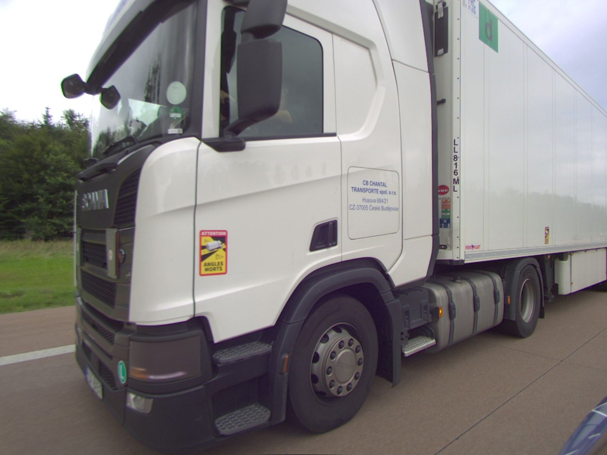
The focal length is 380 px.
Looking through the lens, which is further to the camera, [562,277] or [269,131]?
[562,277]

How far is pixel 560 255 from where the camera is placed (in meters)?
6.72

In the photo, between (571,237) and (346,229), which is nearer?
(346,229)

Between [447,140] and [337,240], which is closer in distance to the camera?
[337,240]

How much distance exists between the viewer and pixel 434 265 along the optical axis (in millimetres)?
4796

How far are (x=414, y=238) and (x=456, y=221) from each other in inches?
25.4

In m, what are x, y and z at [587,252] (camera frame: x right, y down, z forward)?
(5.47, 0.46, 7.27)

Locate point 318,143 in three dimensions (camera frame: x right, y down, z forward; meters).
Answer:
(0.11, -0.57, 2.64)

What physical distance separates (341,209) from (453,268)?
2.50m

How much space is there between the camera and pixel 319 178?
105 inches

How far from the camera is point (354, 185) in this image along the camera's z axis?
289 cm

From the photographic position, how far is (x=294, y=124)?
2.51 m

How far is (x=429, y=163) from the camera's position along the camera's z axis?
3.55 meters

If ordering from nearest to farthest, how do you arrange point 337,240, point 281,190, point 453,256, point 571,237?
point 281,190, point 337,240, point 453,256, point 571,237

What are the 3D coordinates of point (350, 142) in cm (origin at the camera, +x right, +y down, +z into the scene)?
(35, -61, 278)

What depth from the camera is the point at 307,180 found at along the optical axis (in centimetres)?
261

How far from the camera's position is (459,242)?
13.3 ft

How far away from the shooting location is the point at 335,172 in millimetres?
2783

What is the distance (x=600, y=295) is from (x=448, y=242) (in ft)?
22.3

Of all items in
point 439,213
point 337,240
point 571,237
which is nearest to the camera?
point 337,240

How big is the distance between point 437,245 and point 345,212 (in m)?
1.27

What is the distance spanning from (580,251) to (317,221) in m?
6.65

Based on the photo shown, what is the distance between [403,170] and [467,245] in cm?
132
